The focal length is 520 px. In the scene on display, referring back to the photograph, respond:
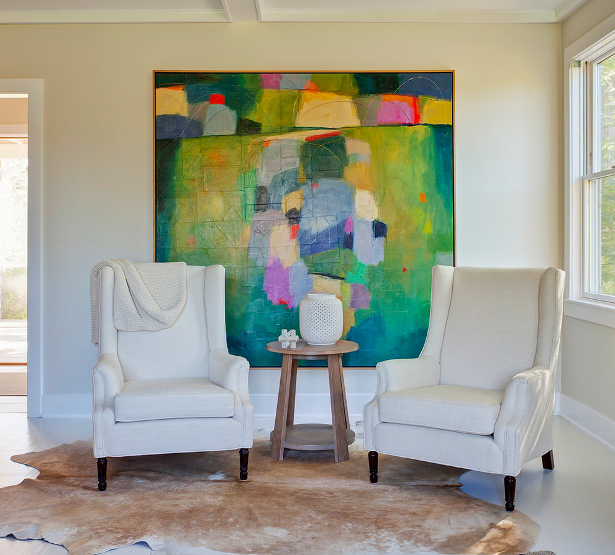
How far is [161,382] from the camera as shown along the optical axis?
2680 millimetres

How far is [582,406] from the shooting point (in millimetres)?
3266

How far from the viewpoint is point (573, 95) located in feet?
11.2

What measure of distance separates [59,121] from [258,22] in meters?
1.51

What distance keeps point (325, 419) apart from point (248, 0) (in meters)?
2.71

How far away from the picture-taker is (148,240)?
3.54m

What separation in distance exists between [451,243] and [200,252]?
5.53ft

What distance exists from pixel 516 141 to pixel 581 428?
1906mm

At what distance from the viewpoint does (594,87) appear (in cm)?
329

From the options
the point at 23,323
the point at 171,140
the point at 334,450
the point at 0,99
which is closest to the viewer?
the point at 334,450

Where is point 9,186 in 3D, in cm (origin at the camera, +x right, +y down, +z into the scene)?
(-448, -137, 784)

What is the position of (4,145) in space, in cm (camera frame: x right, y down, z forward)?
(-425, -185, 734)

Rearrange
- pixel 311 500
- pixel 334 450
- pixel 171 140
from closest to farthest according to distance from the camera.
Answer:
1. pixel 311 500
2. pixel 334 450
3. pixel 171 140

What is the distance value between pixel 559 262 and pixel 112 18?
343 centimetres

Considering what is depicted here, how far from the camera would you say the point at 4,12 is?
11.4 feet

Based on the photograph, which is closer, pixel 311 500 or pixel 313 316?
pixel 311 500

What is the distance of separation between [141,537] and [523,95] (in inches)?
135

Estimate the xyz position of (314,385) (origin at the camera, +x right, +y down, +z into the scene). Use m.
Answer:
(0.04, 0.73, 3.54)

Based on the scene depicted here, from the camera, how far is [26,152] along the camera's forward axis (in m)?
7.54

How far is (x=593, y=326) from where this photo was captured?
3.16m

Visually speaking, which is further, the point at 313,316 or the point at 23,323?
the point at 23,323

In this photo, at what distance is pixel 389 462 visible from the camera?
2.69m

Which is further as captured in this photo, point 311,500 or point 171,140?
point 171,140
